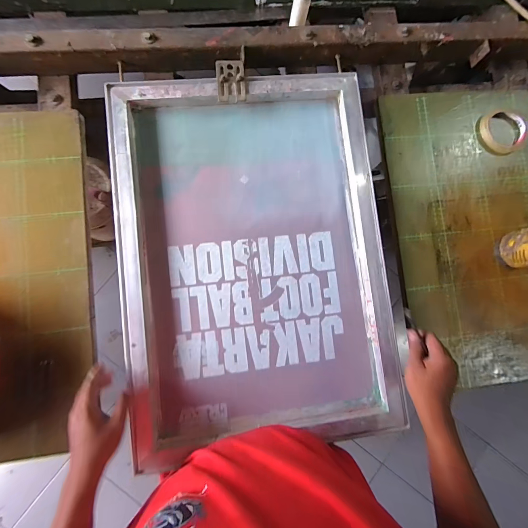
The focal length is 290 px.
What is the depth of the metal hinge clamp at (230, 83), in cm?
53.7
